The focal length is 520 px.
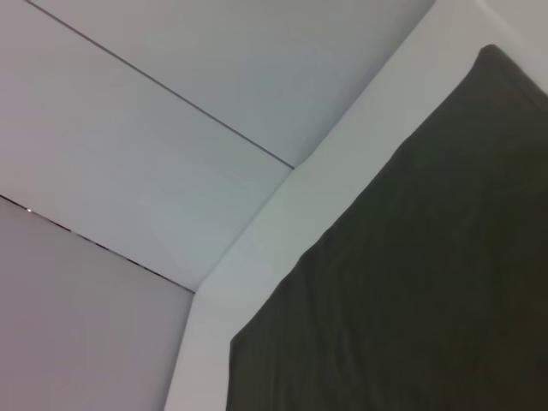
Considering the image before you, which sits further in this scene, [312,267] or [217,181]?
[217,181]

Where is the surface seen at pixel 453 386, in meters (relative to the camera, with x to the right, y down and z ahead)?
(0.119, 0.122, 0.356)

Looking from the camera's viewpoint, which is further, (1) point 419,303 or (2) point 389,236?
(2) point 389,236

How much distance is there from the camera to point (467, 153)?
479 millimetres

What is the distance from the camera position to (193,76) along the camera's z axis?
0.843m

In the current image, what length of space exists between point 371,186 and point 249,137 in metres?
0.337

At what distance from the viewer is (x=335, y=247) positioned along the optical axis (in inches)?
24.81

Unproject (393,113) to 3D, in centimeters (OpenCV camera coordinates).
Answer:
(15.0, -12.3, 68.3)

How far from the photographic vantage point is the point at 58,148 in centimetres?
94.7

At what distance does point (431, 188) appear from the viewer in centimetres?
50.4

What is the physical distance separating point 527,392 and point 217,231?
790 mm

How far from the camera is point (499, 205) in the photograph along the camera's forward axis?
1.327 feet

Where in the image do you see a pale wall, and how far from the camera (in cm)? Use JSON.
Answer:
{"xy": [214, 86], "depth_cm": 85.0}

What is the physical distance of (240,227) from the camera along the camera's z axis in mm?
1037

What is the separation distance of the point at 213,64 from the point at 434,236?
19.97 inches

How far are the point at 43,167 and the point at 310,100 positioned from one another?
1.689ft

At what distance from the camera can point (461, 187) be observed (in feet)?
1.512
